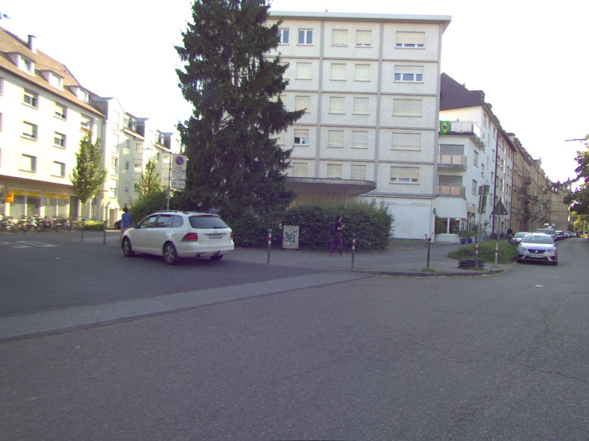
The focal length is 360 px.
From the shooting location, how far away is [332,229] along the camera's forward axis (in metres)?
15.4

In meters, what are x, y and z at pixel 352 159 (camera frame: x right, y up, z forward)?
(5.27, 5.28, 32.31)

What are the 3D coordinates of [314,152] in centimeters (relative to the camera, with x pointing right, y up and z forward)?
(184, 589, 3259)

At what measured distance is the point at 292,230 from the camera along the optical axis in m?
16.7

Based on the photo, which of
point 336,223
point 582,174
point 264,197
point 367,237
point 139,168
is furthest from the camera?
point 139,168

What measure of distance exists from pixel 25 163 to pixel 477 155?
4484cm

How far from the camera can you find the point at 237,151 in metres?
16.6

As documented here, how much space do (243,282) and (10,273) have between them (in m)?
4.96

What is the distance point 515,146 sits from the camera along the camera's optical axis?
64120mm

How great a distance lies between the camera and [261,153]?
17.4 meters

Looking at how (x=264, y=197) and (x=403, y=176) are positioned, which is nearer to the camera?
(x=264, y=197)

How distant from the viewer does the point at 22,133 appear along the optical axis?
108 feet

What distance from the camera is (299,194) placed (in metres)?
32.7

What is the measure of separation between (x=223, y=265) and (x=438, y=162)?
2935cm

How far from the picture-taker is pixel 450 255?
1743 centimetres

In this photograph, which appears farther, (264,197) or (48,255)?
(264,197)

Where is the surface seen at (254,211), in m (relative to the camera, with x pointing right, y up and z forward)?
(-1.81, 0.38, 16.74)

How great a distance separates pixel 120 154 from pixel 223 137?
3696 centimetres

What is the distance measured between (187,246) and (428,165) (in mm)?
27015

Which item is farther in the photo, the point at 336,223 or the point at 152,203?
the point at 152,203

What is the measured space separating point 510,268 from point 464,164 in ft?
80.2

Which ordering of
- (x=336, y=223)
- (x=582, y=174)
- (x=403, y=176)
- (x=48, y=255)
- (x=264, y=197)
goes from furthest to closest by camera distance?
(x=582, y=174)
(x=403, y=176)
(x=264, y=197)
(x=336, y=223)
(x=48, y=255)

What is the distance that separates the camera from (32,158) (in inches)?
1346
